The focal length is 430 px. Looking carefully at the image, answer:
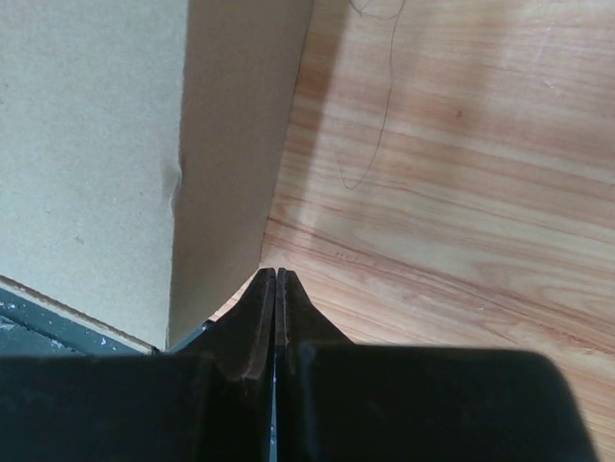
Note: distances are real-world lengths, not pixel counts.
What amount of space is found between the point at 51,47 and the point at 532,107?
0.127 meters

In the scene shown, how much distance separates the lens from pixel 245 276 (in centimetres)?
17.1

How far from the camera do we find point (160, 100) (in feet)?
0.297

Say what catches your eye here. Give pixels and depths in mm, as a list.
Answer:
- box [39,124]: 104 mm

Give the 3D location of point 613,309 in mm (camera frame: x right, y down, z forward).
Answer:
(101, 26, 148)

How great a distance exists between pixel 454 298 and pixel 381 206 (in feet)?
0.148

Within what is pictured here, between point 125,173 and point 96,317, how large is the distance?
0.058 meters

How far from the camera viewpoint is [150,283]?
118 millimetres

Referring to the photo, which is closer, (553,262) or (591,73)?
(591,73)

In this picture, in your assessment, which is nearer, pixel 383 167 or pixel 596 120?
pixel 596 120

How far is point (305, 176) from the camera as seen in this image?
15.7 cm

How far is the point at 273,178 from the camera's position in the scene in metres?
0.158

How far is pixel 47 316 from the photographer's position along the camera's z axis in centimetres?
24.9

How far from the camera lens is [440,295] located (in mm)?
165

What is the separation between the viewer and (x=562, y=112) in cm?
12.4

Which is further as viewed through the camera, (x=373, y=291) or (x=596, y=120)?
(x=373, y=291)

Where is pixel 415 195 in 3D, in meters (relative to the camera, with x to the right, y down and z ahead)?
(0.037, -0.012, 0.148)

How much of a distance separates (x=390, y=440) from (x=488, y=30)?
12.1 cm
